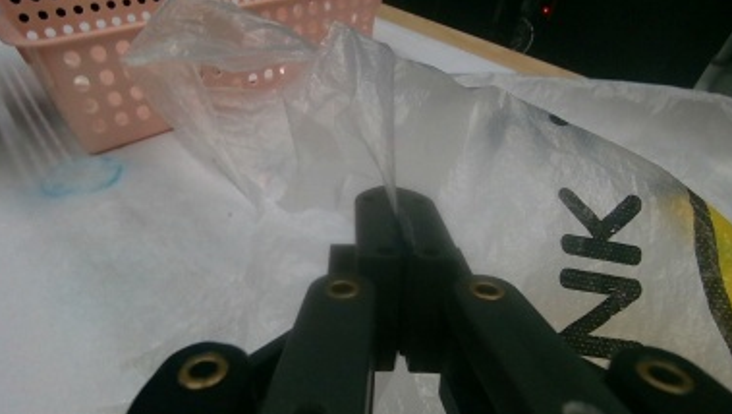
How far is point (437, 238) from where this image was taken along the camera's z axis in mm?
85

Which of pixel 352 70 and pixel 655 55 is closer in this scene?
pixel 352 70

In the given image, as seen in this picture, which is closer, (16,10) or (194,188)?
(194,188)

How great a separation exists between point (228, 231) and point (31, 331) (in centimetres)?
10.0

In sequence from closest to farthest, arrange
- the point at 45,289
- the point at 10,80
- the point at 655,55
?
the point at 45,289
the point at 10,80
the point at 655,55

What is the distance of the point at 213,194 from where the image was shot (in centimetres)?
26.3

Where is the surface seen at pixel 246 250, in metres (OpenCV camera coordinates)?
(-0.066, 0.024, 0.229)

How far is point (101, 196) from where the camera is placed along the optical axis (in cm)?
25.6

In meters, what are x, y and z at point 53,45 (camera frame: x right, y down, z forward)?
(-0.176, -0.091, 0.232)

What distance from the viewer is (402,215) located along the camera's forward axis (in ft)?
0.315

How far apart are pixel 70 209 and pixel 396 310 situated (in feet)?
0.810

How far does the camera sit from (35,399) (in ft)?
0.540

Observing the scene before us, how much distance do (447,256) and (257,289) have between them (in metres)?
0.152

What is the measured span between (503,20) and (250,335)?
1875 mm

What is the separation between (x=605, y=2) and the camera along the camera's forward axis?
156.7 centimetres

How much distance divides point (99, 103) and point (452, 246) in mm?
276

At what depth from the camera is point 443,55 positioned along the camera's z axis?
1.536 ft

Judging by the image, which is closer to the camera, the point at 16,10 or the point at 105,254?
the point at 105,254

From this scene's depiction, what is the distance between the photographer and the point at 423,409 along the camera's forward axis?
16.9 centimetres

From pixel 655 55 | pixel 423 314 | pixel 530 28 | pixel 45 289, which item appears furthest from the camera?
pixel 530 28

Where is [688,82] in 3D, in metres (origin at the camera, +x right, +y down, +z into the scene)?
(1.056, -0.408, 1.392)

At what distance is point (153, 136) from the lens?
308mm

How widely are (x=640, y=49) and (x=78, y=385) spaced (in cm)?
183.0
